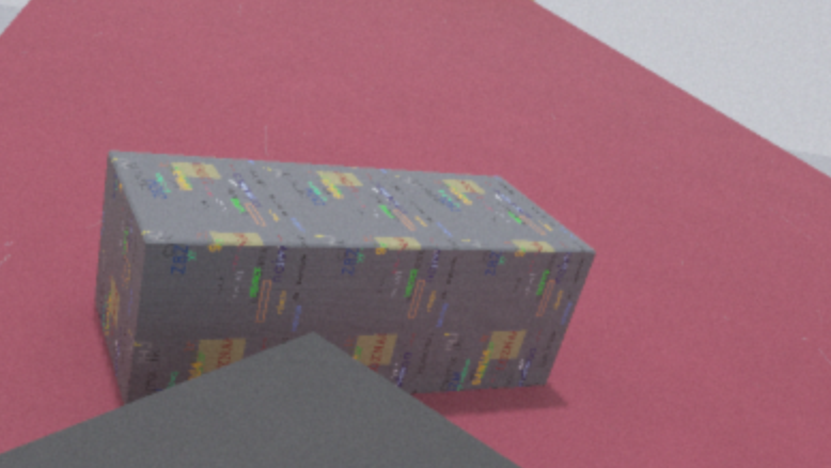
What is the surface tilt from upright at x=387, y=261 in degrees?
0 degrees.
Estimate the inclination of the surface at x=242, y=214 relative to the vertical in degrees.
90 degrees.
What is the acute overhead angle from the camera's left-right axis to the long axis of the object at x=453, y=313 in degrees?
26 degrees.
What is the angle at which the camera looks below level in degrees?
22 degrees.
